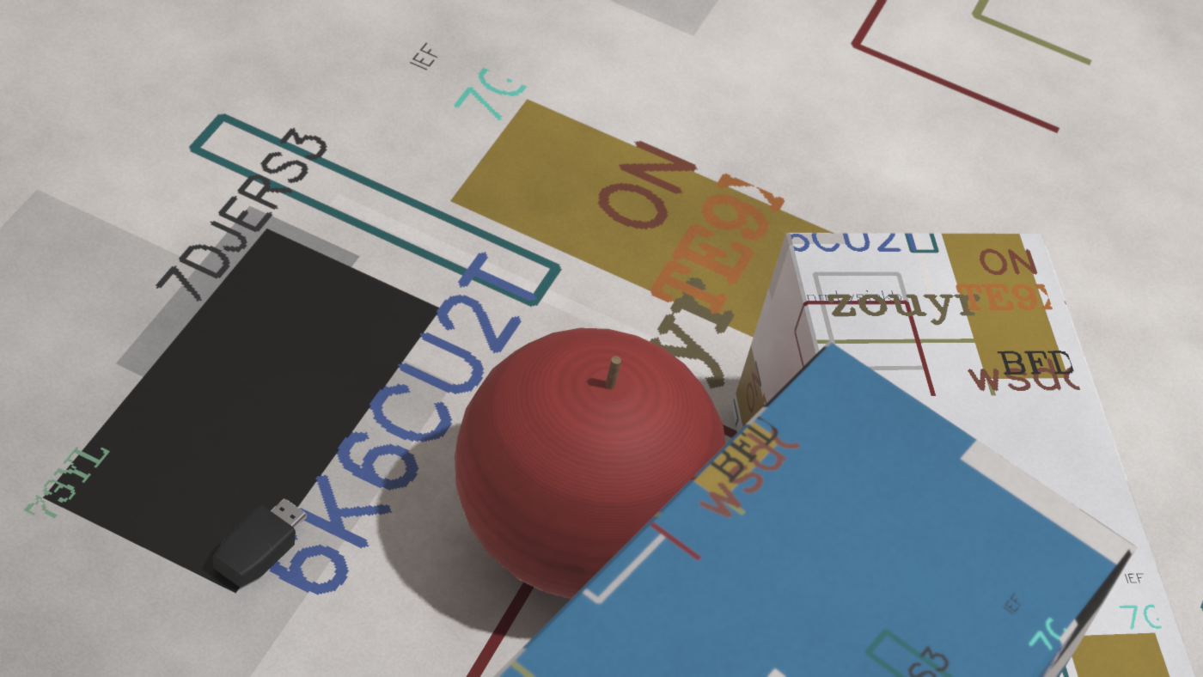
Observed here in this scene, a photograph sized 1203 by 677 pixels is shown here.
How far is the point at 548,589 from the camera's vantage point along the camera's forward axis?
0.540 metres

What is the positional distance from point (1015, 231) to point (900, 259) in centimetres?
13.4

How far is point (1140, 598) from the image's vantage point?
0.497 m

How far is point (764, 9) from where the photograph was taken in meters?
0.729

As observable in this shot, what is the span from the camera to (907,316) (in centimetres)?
54.3

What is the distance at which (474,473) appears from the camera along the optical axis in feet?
1.749

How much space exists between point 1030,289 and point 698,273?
0.123 meters

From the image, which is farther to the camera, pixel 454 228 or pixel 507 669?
pixel 454 228

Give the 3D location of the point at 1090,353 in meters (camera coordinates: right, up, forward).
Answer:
(0.149, -0.005, 0.649)

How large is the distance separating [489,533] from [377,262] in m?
0.125

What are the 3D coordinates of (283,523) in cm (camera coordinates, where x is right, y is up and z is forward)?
(-8.3, -4.9, 55.7)

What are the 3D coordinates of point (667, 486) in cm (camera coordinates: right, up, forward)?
(1.6, -3.7, 52.4)

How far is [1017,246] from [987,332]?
0.111ft

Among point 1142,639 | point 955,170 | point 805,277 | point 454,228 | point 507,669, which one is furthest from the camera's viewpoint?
point 955,170

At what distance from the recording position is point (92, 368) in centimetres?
59.0

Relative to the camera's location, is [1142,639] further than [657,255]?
No

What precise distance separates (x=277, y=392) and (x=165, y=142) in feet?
0.335

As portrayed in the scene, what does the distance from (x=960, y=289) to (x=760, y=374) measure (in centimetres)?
6.2

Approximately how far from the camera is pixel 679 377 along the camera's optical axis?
0.539 metres

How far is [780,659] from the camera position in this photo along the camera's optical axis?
0.314m

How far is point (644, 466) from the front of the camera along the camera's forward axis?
521 mm

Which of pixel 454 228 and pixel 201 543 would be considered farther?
pixel 454 228

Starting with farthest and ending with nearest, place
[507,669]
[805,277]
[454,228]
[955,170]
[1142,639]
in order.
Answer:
[955,170]
[454,228]
[805,277]
[1142,639]
[507,669]
